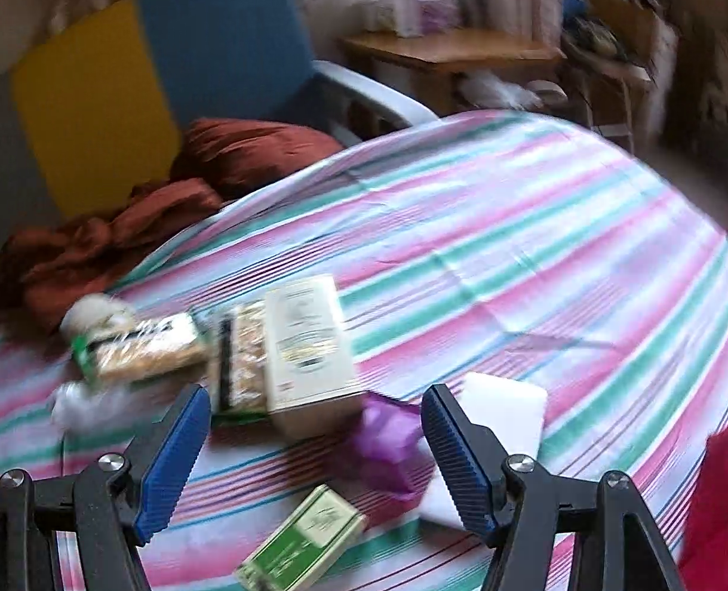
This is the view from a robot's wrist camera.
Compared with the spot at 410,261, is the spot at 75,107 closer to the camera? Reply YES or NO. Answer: NO
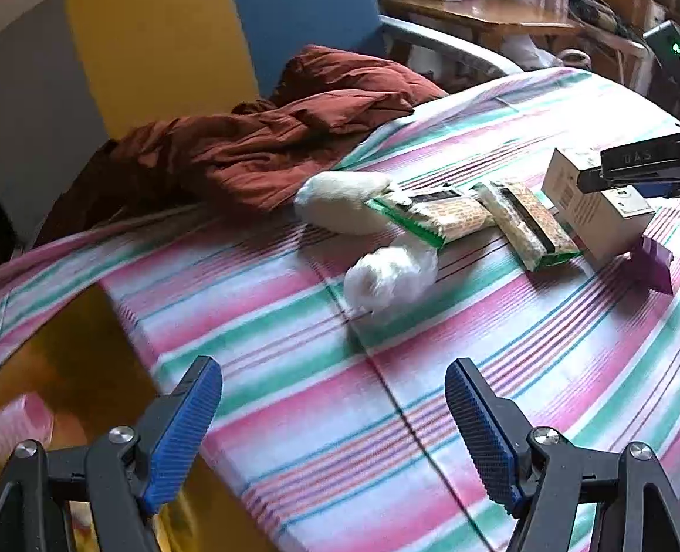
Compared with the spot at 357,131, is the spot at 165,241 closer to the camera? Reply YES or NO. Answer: YES
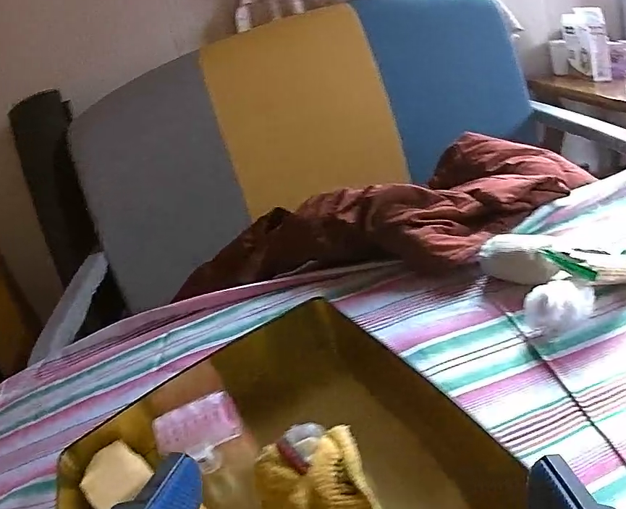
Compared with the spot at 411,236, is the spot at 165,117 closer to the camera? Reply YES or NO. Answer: NO
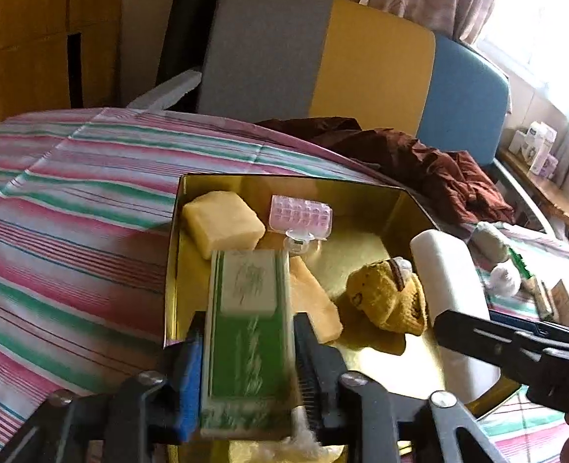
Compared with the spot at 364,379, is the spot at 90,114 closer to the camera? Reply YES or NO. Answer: NO
